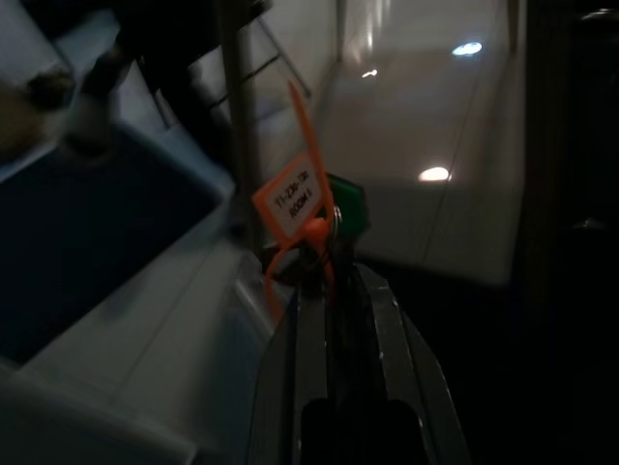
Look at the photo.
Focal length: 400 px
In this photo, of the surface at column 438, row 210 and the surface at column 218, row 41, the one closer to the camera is the surface at column 218, row 41.
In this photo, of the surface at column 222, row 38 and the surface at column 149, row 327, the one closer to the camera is the surface at column 222, row 38.
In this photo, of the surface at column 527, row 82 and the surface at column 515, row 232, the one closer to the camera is the surface at column 527, row 82.
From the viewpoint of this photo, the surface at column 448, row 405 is 2.7 inches away.
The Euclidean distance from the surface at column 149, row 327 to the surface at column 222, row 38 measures 29.9 inches.
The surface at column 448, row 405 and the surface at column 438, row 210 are 40.5 inches apart.
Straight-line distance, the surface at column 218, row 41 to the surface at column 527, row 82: 19.4 inches.
